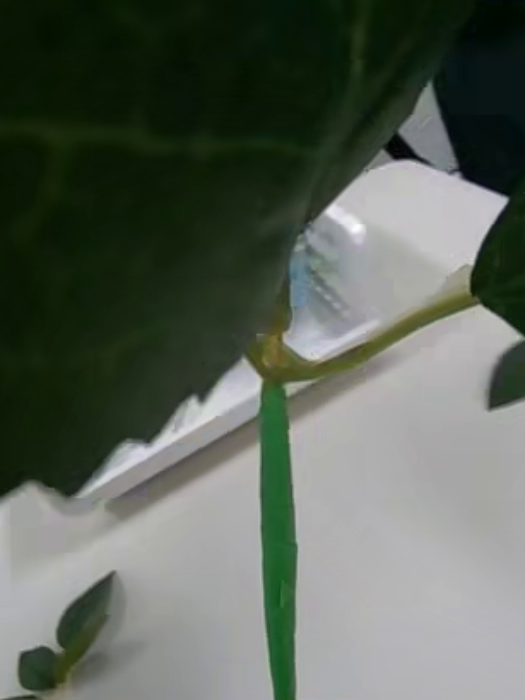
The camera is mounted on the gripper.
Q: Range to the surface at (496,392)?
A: 53.3 centimetres
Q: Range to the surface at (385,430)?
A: 55.7 centimetres
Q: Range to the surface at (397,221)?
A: 83.1 centimetres
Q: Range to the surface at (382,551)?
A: 46.3 centimetres
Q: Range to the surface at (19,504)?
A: 69.3 centimetres
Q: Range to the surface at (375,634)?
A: 41.6 centimetres
